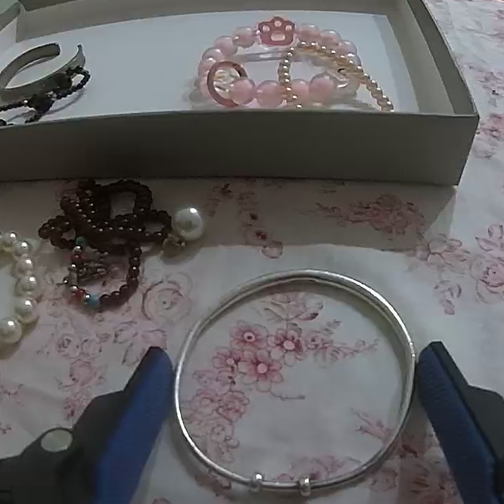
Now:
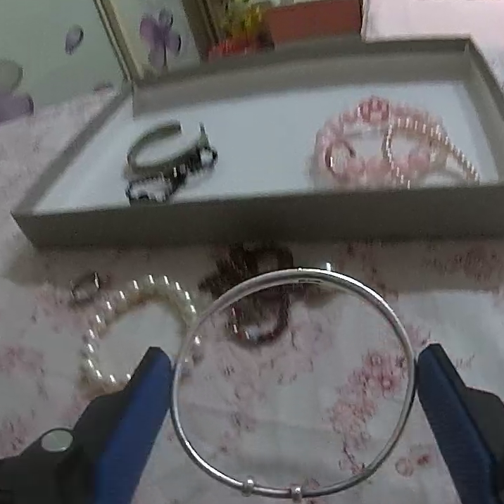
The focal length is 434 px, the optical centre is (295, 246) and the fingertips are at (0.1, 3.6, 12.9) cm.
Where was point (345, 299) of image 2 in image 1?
[213, 253]
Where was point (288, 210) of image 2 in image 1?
[155, 136]
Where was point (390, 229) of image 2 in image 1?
[279, 167]
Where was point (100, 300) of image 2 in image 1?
out of view
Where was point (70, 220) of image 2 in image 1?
out of view
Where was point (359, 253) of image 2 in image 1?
[236, 194]
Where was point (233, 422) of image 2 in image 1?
[66, 412]
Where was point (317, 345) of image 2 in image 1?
[173, 313]
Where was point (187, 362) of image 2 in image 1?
[13, 329]
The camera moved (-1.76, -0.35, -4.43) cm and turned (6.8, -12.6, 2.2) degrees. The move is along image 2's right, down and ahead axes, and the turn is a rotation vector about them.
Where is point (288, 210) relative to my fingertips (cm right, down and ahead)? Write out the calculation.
In image 1: (155, 136)
Lens distortion: too large to triangulate
Estimated depth: about 20.7 cm
Right of the camera = (x - centre x) * depth / focal length = (288 - 295) * 20.7 / 434 = -0.3 cm
Down from the camera = (y - centre y) * depth / focal length = (210 - 246) * 20.7 / 434 = -1.7 cm
From the fingertips = (right, down, depth) - fingertips = (-0.3, -1.7, 20.7) - (0.1, 3.6, 12.9) = (-0.4, -5.3, 7.8) cm
Would the fingertips close on that exact spot? no
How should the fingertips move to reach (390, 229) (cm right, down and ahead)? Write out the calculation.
In image 1: (279, 167)
Lens distortion: too large to triangulate
Estimated depth: about 20.6 cm
Right of the camera = (x - centre x) * depth / focal length = (390 - 295) * 20.6 / 434 = 4.5 cm
Down from the camera = (y - centre y) * depth / focal length = (229 - 246) * 20.6 / 434 = -0.8 cm
From the fingertips = (right, down, depth) - fingertips = (4.5, -0.8, 20.6) - (0.1, 3.6, 12.9) = (4.4, -4.4, 7.7) cm
Would the fingertips close on that exact spot? no
